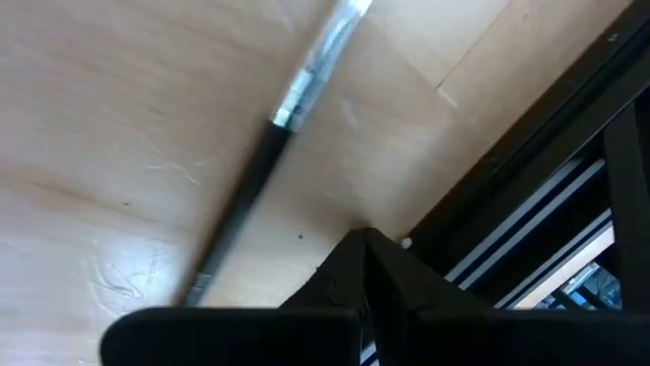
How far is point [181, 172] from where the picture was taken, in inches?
Approximately 2.7 in.

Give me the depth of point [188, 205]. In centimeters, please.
Approximately 7.2 cm.

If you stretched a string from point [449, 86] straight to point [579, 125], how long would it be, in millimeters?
Approximately 47 mm.

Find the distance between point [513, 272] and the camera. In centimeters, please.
Approximately 11.6 cm.

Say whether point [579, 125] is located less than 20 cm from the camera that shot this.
Yes.

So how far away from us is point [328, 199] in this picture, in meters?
Approximately 0.085 m.

